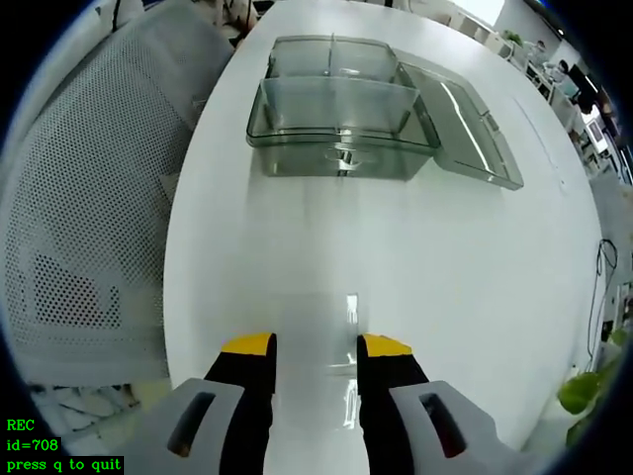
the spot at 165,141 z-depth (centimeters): 15.2
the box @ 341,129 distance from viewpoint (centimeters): 15.4
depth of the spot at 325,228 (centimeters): 13.6
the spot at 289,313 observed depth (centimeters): 12.3
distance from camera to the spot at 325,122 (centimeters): 15.0
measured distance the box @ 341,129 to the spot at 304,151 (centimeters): 6.6
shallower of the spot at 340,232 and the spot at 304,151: spot at 304,151
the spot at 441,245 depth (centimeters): 13.5
